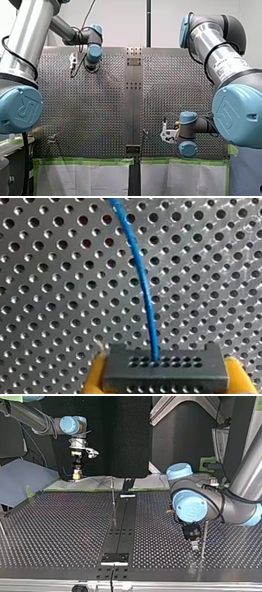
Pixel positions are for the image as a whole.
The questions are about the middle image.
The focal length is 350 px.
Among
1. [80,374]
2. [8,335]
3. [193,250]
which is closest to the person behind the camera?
[193,250]

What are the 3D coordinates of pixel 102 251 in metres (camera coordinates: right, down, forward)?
(-0.026, -0.040, 0.318)

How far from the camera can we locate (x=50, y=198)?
296mm

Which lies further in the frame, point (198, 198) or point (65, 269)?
point (65, 269)

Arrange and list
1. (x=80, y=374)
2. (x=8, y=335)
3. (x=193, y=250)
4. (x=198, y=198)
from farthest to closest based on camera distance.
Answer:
(x=80, y=374)
(x=8, y=335)
(x=193, y=250)
(x=198, y=198)

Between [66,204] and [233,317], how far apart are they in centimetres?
19.8

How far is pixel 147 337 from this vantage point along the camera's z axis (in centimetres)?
36.4

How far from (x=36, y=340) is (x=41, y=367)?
34 millimetres

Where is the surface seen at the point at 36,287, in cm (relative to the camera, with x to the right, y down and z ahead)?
(-8.7, -0.8, 33.0)

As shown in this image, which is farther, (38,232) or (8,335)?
(8,335)

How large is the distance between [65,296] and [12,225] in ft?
0.251

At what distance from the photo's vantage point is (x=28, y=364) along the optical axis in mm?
369

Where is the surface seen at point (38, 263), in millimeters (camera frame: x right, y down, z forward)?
(-81, -29, 320)

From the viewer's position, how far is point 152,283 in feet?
1.104

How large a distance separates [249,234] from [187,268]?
6.5 centimetres

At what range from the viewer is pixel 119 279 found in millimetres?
331

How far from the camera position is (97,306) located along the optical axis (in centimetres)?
34.3

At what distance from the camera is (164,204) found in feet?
1.002

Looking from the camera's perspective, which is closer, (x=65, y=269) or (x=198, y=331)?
(x=65, y=269)

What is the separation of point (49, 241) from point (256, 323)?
22.5cm

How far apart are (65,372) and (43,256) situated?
0.134 m

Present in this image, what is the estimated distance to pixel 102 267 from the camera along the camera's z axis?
1.067 ft

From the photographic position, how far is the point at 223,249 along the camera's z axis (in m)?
0.324
